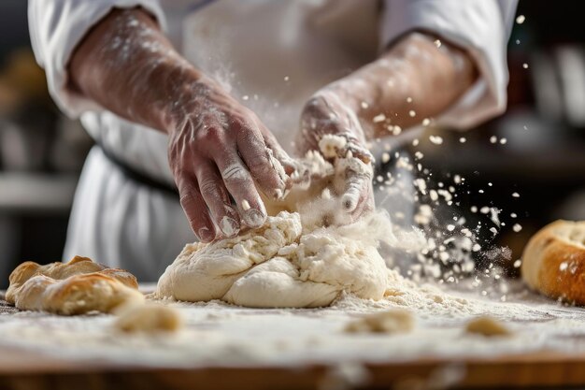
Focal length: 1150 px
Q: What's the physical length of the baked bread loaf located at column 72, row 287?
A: Looks like 0.5ft.
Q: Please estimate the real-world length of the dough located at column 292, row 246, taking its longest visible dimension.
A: My estimate is 0.9ft.
